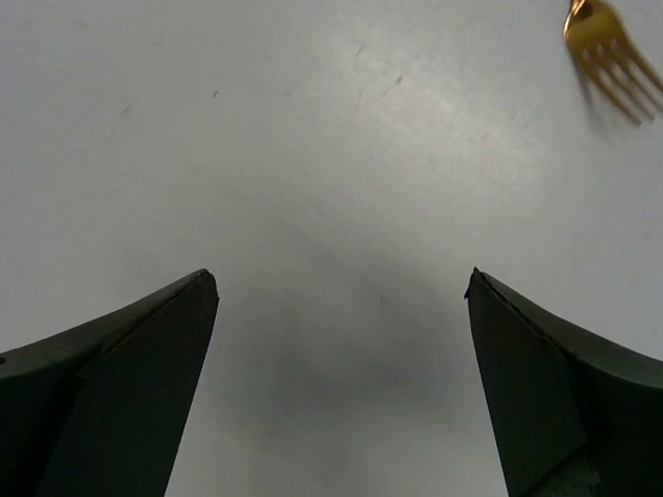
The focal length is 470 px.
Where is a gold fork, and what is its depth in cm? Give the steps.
Pixel: (602, 48)
Endpoints: (571, 53), (620, 21)
Size in the image = √((620 − 571)² + (53 − 21)²) = 59 px
Actual size ≈ 2.6 cm
Depth = focal length × actual size ÷ size in the image = 470 × 2.6 ÷ 59 = 20.7 cm
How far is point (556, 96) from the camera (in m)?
0.224
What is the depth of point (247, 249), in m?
0.239
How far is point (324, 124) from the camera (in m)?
0.231
